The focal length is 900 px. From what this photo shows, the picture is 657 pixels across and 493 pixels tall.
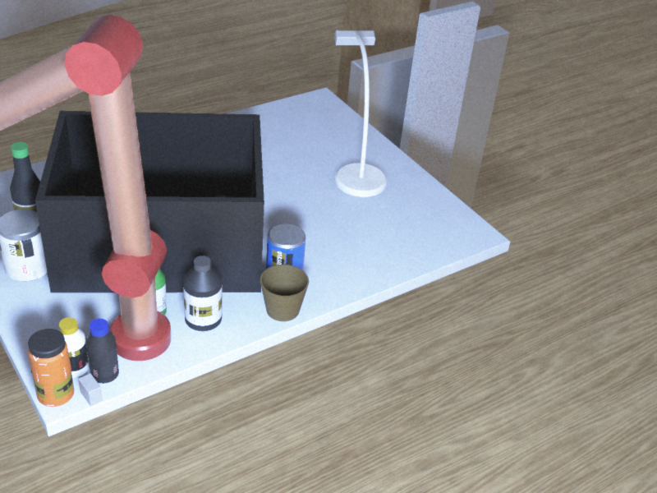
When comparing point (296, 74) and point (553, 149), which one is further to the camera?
point (296, 74)

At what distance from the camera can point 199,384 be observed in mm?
2664

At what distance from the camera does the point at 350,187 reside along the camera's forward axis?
79.62 inches

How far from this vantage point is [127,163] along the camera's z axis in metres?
1.362

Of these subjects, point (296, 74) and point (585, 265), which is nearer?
point (585, 265)

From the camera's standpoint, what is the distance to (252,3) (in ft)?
15.411

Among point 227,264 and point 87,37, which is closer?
point 87,37

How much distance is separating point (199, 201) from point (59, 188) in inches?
12.39

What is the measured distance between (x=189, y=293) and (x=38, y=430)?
3.674 feet

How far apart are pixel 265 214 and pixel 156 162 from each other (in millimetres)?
257

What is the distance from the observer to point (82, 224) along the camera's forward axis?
1618 mm

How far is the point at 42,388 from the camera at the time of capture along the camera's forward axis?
4.824 feet

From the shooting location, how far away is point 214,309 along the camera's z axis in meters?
1.644

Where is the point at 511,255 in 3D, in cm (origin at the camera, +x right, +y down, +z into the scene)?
(65.7, 3.4, 324.1)

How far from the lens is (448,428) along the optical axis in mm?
2607

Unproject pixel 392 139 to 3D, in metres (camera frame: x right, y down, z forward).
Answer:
(0.203, -0.338, 2.838)

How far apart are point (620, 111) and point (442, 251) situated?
254.5 cm

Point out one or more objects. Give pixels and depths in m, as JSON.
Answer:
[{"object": "jar", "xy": [51, 367], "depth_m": 1.440}, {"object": "bottle", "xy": [75, 346], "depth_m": 1.514}]
